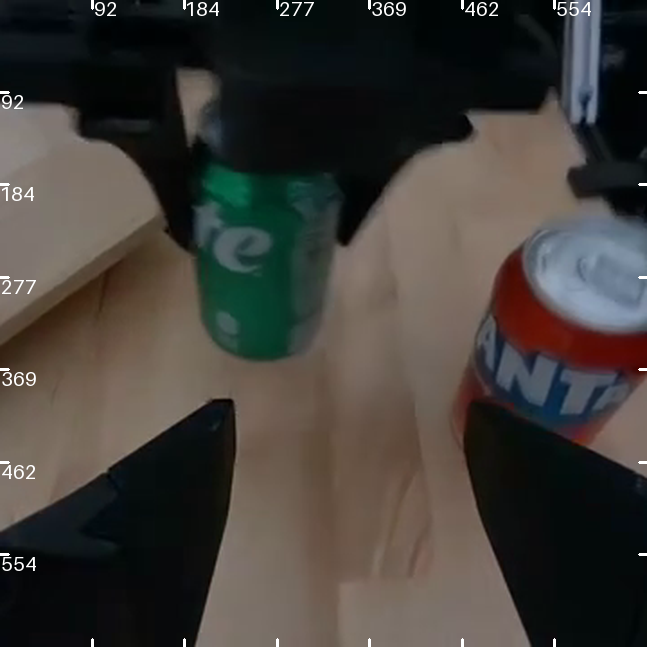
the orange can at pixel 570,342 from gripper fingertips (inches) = 4.6
